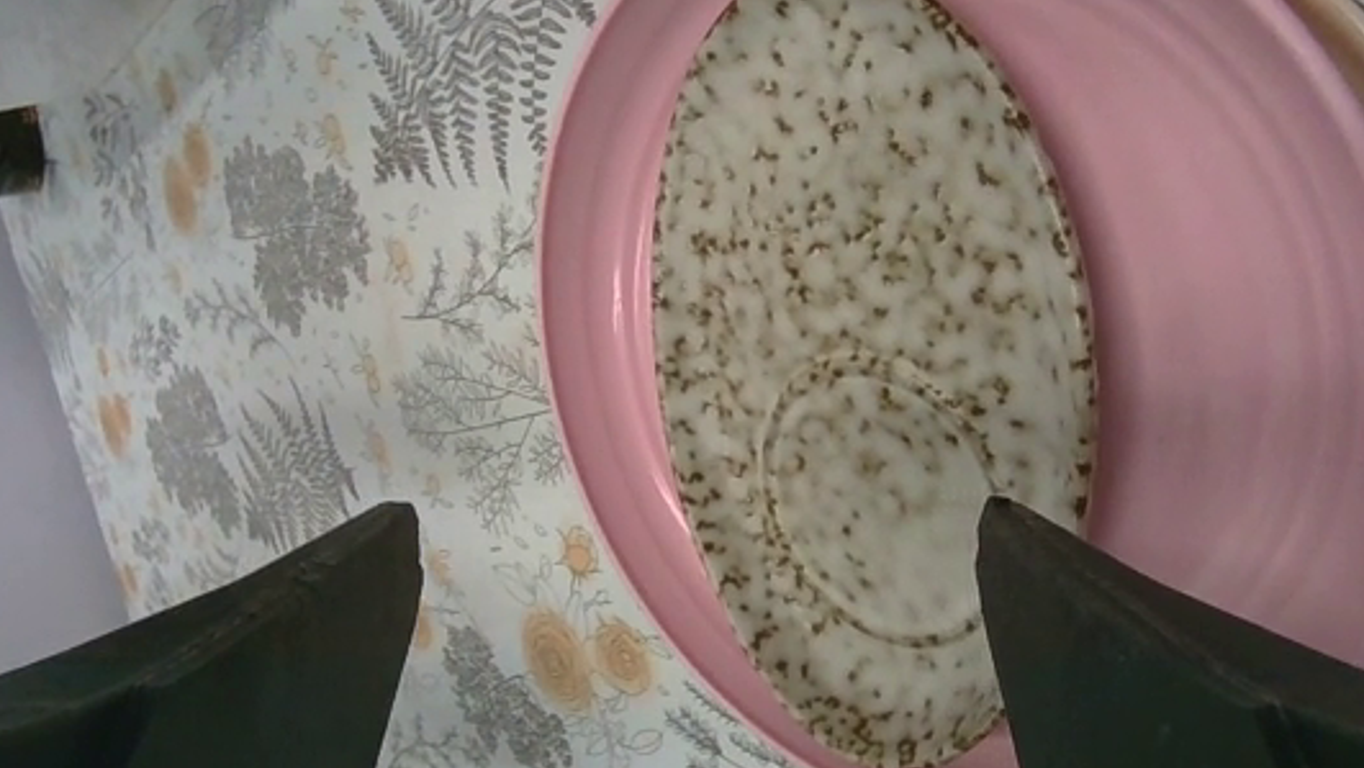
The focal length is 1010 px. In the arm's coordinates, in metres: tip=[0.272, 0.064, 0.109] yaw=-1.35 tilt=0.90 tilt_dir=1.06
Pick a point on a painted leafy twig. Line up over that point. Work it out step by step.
Painted leafy twig: pixel (486, 8)
Spot straight below the gripper: (967, 397)
Gap right in the image: about -0.181 m
Gap up in the image: about 0.079 m
Image right, in the arm's axes = (cos(yaw), sin(yaw)) = (cos(-1.35), sin(-1.35)) = (0.219, -0.976)
Image up, in the arm's axes = (-sin(yaw), cos(yaw)) = (0.976, 0.219)
Move = gap right * image right + gap up * image up = -0.181 * (0.219, -0.976) + 0.079 * (0.976, 0.219) = (0.037, 0.194) m
Goal = tip + move = (0.272, 0.064) + (0.037, 0.194) = (0.309, 0.258) m
Length of the move = sqrt(0.037^2 + 0.194^2) = 0.197 m
Already lined up (within 0.02 m)? 0.197 >= 0.02, so no
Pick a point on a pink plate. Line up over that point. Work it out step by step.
Pink plate: pixel (1267, 353)
Spot straight below the gripper: (967, 397)
Gap right in the image: about 0.055 m
Gap up in the image: about 0.023 m
Image right, in the arm's axes = (cos(yaw), sin(yaw)) = (cos(-1.35), sin(-1.35)) = (0.219, -0.976)
Image up, in the arm's axes = (-sin(yaw), cos(yaw)) = (0.976, 0.219)
Move = gap right * image right + gap up * image up = 0.055 * (0.219, -0.976) + 0.023 * (0.976, 0.219) = (0.034, -0.049) m
Goal = tip + move = (0.272, 0.064) + (0.034, -0.049) = (0.306, 0.015) m
Length of the move = sqrt(0.034^2 + (-0.049)^2) = 0.060 m
Already lined up (within 0.02 m)? 0.060 >= 0.02, so no
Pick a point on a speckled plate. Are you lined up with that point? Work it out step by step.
Speckled plate: pixel (874, 353)
Spot straight below the gripper: (967, 397)
Gap right in the image: about -0.024 m
Gap up in the image: about 0.004 m
Image right, in the arm's axes = (cos(yaw), sin(yaw)) = (cos(-1.35), sin(-1.35)) = (0.219, -0.976)
Image up, in the arm's axes = (-sin(yaw), cos(yaw)) = (0.976, 0.219)
Move = gap right * image right + gap up * image up = -0.024 * (0.219, -0.976) + 0.004 * (0.976, 0.219) = (-0.001, 0.024) m
Goal = tip + move = (0.272, 0.064) + (-0.001, 0.024) = (0.271, 0.088) m
Length of the move = sqrt((-0.001)^2 + 0.024^2) = 0.024 m
Lined up (within 0.02 m)? 0.024 >= 0.02, so no
